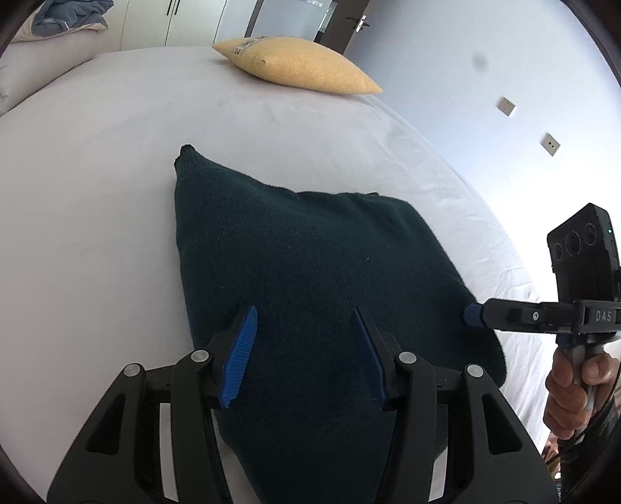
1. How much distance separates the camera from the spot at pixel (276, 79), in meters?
0.521 metres
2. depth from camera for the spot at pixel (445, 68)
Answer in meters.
1.139 metres
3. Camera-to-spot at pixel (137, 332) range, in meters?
0.132 metres
